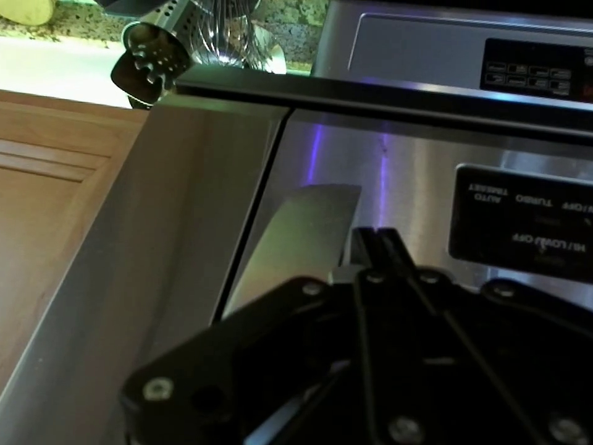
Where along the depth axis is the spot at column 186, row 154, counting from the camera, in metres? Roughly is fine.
Along the camera's viewing axis, the spot at column 186, row 154 is 0.23 m out.

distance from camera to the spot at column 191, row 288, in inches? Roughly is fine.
In this image, the depth of the spot at column 191, row 288 is roughly 8 in.

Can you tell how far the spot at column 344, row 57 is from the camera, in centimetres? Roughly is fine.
In this image, the depth of the spot at column 344, row 57 is roughly 62 cm.

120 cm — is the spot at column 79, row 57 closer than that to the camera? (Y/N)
Y

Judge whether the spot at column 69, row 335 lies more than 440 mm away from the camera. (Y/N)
N

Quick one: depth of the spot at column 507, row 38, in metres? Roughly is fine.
The estimated depth of the spot at column 507, row 38 from the camera is 0.59 m.

